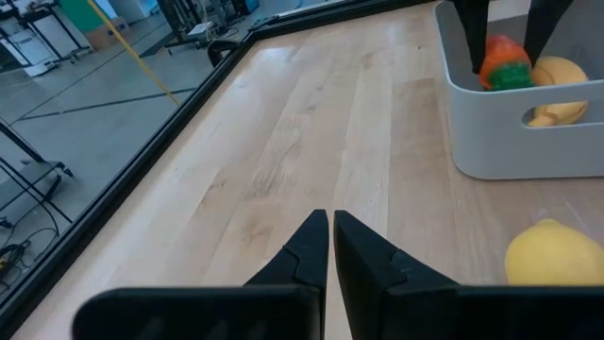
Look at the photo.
* **the point at [220, 232] distance from viewpoint:** 27.5 centimeters
* **camera depth of the point at [145, 253]:** 28.4 centimeters
* **farther target (the point at [398, 306], the point at [34, 206]):** the point at [34, 206]
* **measured distance the point at [467, 294] to the point at [564, 52]:** 38.3 centimeters
